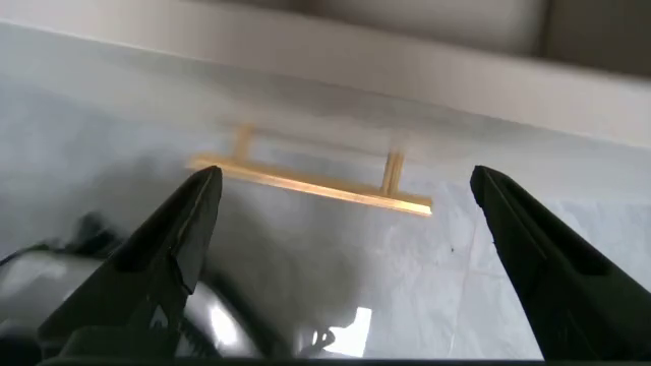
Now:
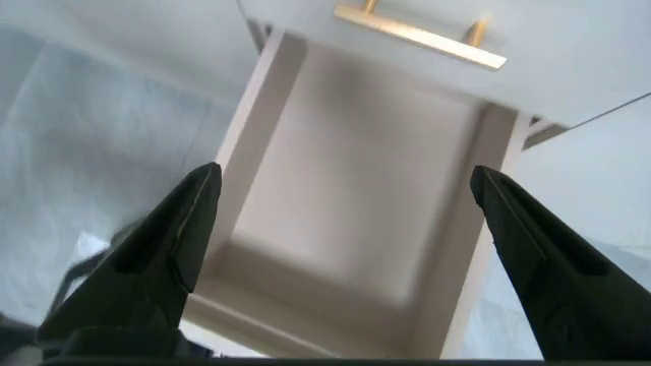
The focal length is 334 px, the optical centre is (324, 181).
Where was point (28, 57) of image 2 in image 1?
out of view
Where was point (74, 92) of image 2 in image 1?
out of view
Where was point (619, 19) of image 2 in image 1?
out of view
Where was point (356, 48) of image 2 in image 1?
out of view
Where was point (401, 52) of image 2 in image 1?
out of view
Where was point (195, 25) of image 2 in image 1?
out of view
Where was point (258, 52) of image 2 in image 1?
out of view
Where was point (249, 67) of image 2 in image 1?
out of view
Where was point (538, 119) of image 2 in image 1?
out of view
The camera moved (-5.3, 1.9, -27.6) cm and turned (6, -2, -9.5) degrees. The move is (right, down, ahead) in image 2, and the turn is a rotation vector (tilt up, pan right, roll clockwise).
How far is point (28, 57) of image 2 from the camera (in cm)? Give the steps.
Match in image 1: out of view, so can't triangulate
Depth by eye ≈ 93.4 cm
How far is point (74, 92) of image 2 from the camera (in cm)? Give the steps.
Match in image 1: out of view, so can't triangulate
Depth by eye ≈ 95.7 cm
